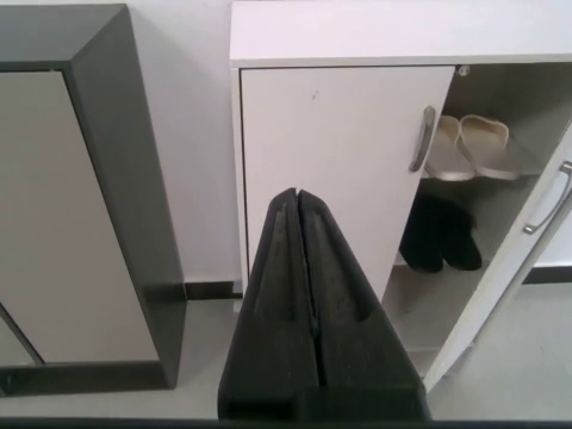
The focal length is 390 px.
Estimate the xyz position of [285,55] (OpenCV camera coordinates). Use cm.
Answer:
(-0.2, -19.9, 49.5)

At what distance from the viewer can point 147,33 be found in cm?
71.4

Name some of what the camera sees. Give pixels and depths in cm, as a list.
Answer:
- pale glossy floor (553, 358): 110.0 cm

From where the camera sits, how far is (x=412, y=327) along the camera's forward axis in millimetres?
946

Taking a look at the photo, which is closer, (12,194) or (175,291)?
(12,194)

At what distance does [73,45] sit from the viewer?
0.49 metres

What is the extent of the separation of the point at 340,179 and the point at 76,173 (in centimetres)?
39.2

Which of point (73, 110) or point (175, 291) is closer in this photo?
point (73, 110)

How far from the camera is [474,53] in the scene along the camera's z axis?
51.4cm

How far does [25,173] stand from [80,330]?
37.4cm

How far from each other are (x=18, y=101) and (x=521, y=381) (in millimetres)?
1248

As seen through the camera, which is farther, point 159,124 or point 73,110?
point 159,124

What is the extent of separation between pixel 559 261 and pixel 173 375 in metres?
1.21

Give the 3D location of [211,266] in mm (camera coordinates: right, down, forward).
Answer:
(-213, 147, 1096)

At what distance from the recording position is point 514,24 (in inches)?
23.66

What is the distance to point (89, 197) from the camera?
571 mm

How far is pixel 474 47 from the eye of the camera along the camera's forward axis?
53.0 centimetres

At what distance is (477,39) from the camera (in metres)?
0.55
